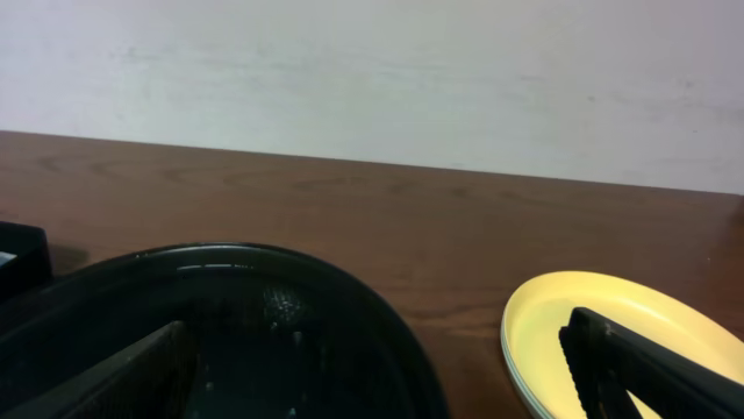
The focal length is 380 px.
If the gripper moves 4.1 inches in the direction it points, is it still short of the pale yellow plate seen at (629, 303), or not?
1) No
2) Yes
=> 2
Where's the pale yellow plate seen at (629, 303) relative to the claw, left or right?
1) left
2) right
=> 2
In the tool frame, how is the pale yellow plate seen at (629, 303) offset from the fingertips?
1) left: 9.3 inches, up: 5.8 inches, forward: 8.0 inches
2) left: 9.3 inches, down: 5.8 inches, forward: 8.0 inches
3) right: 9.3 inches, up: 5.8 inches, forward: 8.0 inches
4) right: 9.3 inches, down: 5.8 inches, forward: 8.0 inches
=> 4
